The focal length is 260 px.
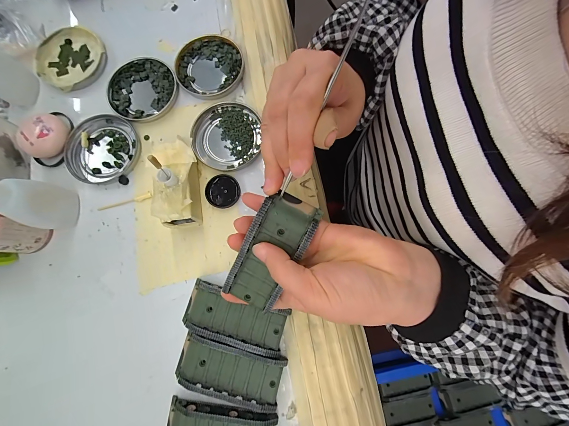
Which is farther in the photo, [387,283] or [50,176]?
[50,176]

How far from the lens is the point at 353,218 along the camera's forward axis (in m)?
0.407

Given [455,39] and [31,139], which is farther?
[31,139]

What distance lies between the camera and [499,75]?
15.5 cm

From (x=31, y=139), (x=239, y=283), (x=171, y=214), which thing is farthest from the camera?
(x=31, y=139)

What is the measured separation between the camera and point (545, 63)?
137 millimetres

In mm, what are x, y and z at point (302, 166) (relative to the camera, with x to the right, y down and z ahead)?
(12, -30, 167)

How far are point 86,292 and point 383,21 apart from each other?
38.0 cm

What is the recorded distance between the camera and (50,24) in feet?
1.095

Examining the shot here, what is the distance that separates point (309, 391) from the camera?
0.235 m

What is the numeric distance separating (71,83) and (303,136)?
0.320 m

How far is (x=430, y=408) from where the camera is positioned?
1.411 feet

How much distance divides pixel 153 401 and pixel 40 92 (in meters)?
0.362

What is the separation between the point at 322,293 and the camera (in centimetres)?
15.8

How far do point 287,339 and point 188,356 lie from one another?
0.307 ft

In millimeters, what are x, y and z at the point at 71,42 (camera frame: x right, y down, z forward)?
(-264, -212, 320)

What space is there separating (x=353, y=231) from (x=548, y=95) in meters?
0.127

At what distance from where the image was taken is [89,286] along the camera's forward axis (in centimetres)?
26.4

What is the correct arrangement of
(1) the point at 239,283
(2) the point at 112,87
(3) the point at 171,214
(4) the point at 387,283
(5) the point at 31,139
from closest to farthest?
(4) the point at 387,283, (1) the point at 239,283, (3) the point at 171,214, (5) the point at 31,139, (2) the point at 112,87

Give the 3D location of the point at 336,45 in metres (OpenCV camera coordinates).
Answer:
(0.046, -0.148, 0.227)

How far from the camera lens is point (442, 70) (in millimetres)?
182

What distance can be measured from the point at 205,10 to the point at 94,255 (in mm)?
319

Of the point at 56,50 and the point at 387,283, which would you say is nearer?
the point at 387,283
